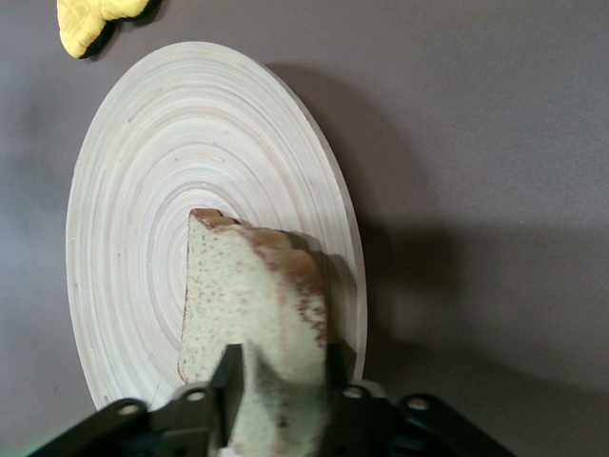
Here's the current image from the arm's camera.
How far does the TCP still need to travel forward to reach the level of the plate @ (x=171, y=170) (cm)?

Measured along the approach axis, the fingertips are short of the plate @ (x=171, y=170) by 11.9 cm.

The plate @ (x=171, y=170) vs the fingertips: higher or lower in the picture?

In the picture, the plate @ (x=171, y=170) appears higher than the fingertips.

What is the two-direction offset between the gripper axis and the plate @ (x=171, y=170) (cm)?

The in-plane displacement from the gripper axis to the plate @ (x=171, y=170) amounts to 8.8 cm to the left and 9.0 cm up.

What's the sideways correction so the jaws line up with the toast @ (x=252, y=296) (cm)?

The lateral offset of the toast @ (x=252, y=296) from the gripper fingertips is 1.3 cm to the left.

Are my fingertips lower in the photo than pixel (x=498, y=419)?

No.

